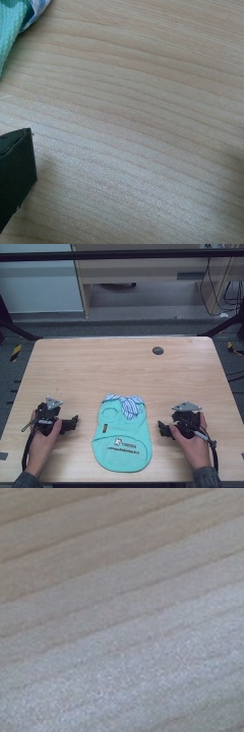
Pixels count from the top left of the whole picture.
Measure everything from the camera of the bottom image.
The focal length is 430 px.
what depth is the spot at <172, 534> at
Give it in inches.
about 4.6 in

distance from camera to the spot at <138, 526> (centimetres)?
about 11.6 cm

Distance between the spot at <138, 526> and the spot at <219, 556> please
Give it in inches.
about 0.9 in

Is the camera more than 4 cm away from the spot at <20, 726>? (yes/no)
yes

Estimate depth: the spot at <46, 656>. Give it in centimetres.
about 10.1 cm

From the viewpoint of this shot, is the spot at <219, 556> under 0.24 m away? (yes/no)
yes

